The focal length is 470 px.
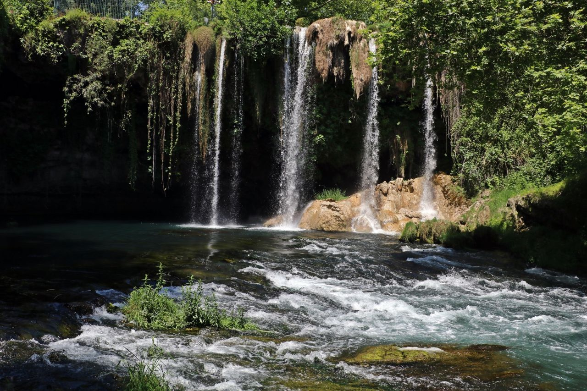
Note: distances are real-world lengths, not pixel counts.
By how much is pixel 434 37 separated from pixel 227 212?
1278 cm

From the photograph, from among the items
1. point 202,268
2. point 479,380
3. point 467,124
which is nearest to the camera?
point 479,380

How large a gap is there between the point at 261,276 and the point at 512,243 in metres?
6.62

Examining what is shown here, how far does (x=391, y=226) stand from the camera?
15.9 meters

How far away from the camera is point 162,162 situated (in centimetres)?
1758

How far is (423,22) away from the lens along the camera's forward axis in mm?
10742

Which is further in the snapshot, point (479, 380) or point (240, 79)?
point (240, 79)

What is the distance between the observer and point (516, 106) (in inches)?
451

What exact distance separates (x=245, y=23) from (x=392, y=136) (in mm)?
7305

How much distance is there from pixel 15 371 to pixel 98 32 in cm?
1522

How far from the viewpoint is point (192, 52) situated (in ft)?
58.4

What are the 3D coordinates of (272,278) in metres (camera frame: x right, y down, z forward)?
(-0.38, 1.46, 8.25)

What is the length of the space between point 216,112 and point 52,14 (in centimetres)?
656

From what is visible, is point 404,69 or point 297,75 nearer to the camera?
point 404,69

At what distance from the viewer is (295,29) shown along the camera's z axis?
60.5ft

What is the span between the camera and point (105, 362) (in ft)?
14.4

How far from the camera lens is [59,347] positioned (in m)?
4.72

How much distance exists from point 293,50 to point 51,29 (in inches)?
341

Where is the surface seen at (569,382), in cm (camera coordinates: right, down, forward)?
(250, 170, 423)

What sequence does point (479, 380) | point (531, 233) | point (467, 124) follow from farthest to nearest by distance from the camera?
1. point (467, 124)
2. point (531, 233)
3. point (479, 380)

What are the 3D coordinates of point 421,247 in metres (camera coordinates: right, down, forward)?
(3.35, 1.35, 12.21)

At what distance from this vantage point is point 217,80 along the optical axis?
18.0 meters

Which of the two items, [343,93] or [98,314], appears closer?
[98,314]
